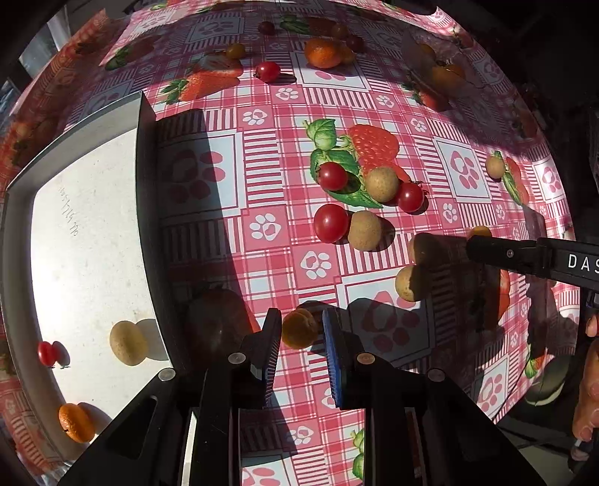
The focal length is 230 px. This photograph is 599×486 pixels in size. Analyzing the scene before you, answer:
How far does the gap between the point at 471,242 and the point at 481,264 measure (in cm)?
7.1

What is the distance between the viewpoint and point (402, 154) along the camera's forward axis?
17.2 centimetres

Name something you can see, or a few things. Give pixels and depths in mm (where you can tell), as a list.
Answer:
- small yellow-orange fruit [300,328]: 123 mm
- red tomato [46,353]
- tablecloth [270,180]: 151 mm
- metal tray [146,123]: 119 mm
- tan fruit [128,343]: 97 mm

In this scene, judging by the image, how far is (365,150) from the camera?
0.17m

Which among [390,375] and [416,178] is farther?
[416,178]

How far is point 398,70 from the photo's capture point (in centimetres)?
19.7

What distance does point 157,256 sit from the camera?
0.389 ft

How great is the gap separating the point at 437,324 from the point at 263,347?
142 millimetres

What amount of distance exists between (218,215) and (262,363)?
0.336 feet

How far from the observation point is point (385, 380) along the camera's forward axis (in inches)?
2.53

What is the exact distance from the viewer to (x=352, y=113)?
0.564 ft

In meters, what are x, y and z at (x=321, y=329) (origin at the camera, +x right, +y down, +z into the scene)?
(0.012, 0.047, 0.141)

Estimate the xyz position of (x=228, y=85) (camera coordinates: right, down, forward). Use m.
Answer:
(-0.067, -0.153, 0.159)

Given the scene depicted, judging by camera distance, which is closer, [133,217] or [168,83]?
[133,217]

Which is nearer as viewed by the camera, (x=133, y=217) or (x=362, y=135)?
(x=133, y=217)

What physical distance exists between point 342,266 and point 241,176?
9.2 cm

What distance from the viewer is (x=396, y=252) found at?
0.518ft

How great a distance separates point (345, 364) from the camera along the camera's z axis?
0.245 ft
